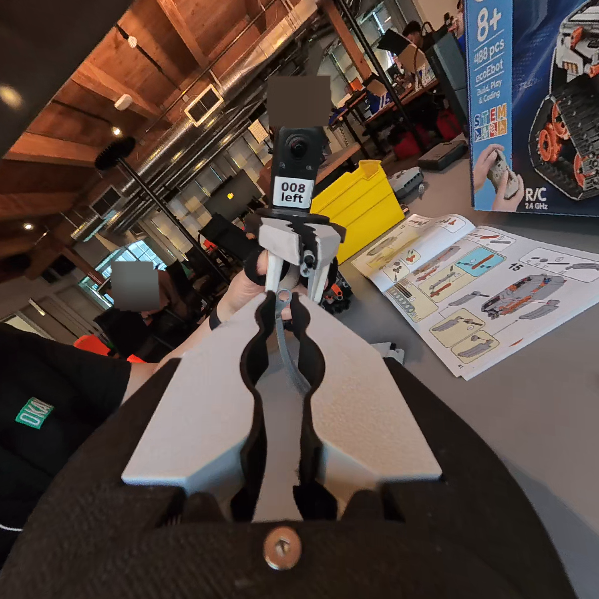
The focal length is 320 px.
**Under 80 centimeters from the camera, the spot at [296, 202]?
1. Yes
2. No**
1.

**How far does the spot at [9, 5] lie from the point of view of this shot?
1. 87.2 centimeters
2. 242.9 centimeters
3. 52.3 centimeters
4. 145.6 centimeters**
2.

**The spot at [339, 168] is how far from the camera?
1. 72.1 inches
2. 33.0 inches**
1.

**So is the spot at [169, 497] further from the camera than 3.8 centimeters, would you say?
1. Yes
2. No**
1.

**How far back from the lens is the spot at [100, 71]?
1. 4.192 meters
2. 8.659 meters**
1.

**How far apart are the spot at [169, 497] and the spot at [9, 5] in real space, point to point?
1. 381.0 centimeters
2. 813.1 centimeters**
1.

